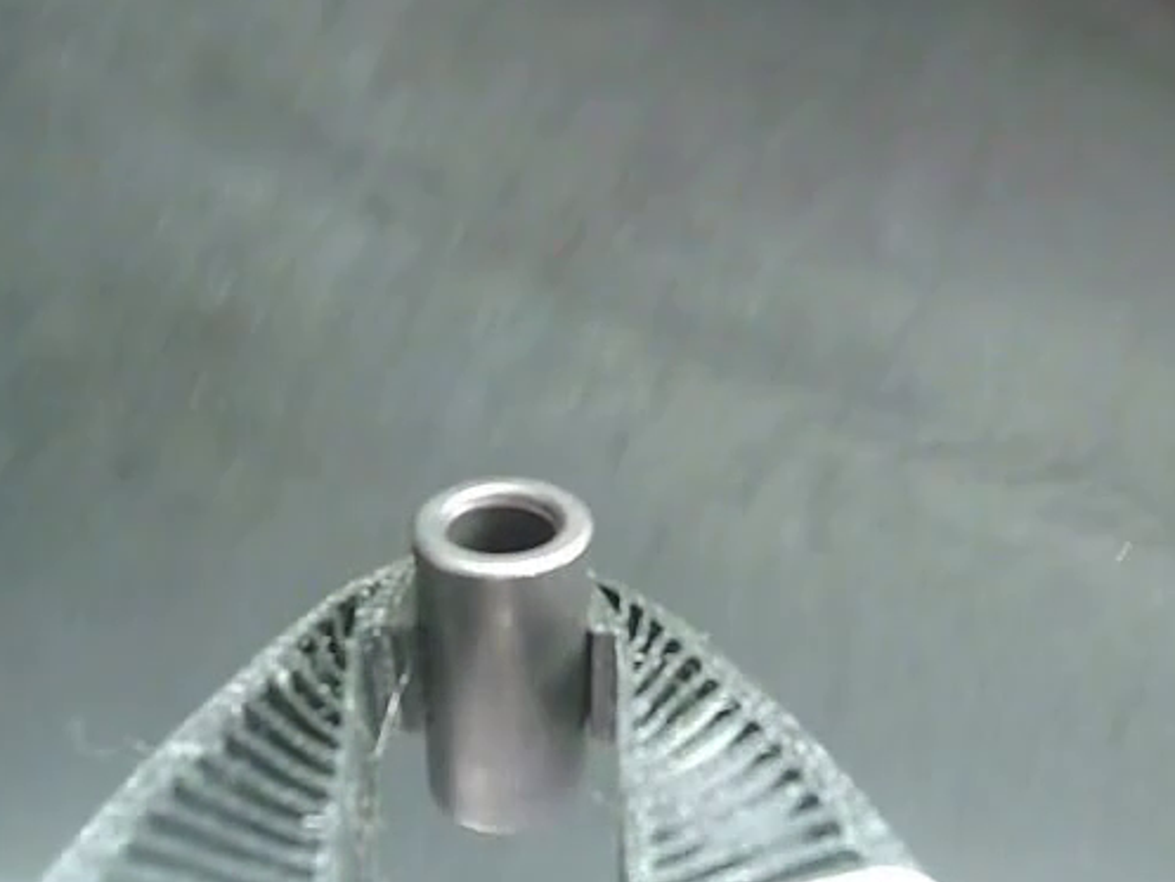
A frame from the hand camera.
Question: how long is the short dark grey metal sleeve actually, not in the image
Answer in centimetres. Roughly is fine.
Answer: 4

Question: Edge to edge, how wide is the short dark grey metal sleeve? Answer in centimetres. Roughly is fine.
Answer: 2

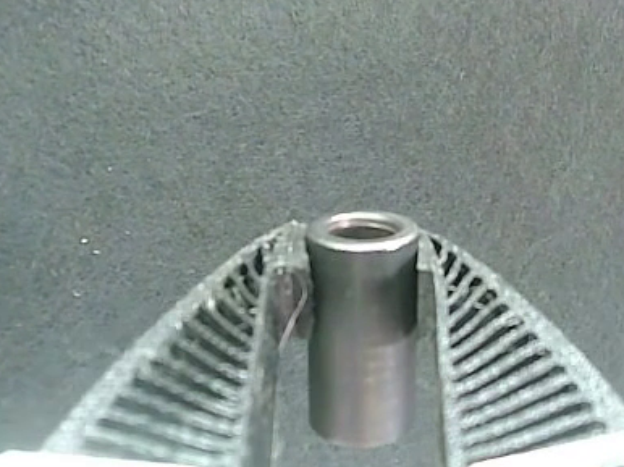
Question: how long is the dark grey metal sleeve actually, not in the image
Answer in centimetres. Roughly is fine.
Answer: 4

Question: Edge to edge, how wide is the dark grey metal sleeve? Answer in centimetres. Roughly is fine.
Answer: 2

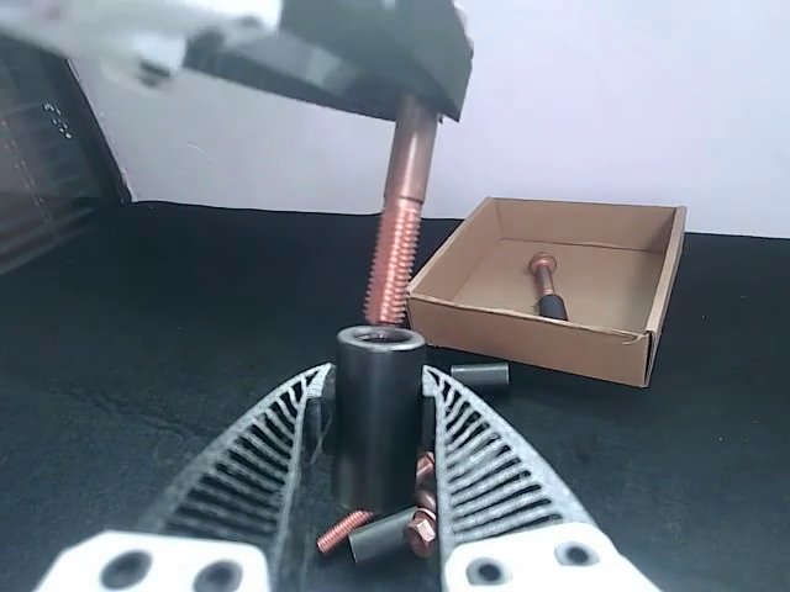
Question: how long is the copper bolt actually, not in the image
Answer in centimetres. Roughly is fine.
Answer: 5

